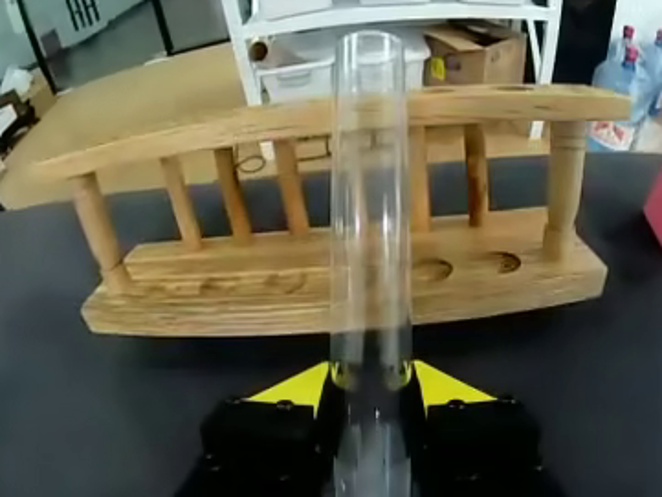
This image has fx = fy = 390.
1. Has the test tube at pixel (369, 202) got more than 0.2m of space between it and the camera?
Nope
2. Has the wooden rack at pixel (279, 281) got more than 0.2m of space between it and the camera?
Nope
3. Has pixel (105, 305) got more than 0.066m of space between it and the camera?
Yep
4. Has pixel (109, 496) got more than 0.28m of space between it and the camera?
Nope
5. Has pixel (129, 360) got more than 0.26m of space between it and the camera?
Nope
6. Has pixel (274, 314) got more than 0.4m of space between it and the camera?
Nope
